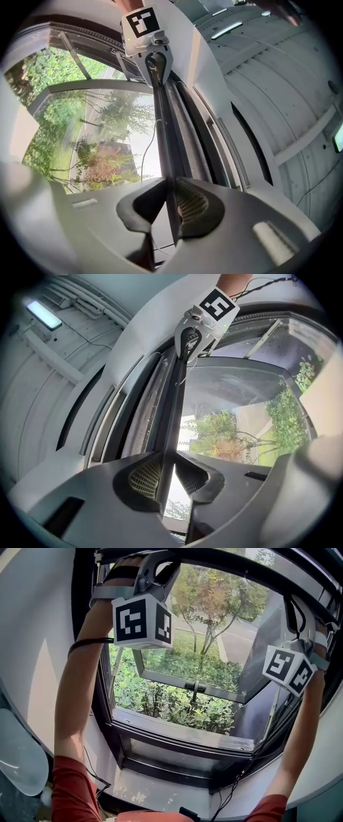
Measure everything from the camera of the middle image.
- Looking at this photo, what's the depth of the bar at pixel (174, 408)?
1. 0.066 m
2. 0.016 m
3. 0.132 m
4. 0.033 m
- 3
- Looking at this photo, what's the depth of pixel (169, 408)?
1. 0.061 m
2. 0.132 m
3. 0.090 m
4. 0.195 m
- 2
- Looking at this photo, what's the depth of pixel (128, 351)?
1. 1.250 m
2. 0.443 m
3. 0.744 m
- 2
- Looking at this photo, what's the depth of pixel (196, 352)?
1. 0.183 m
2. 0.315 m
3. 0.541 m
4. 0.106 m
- 1
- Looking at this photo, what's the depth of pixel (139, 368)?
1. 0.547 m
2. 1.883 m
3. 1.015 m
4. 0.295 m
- 1
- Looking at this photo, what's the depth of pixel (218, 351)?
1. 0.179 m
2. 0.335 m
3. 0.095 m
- 2
